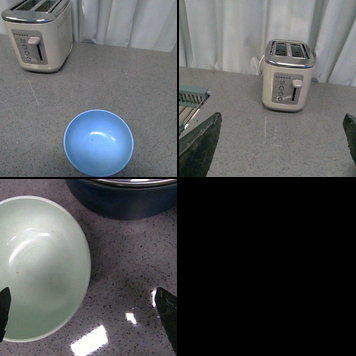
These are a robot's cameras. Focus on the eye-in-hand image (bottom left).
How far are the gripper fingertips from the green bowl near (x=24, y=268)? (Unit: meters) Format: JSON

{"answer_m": 0.122}

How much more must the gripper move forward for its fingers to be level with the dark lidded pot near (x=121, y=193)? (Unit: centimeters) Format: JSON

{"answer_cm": 5.6}

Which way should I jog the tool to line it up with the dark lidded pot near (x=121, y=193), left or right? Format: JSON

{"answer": "right"}

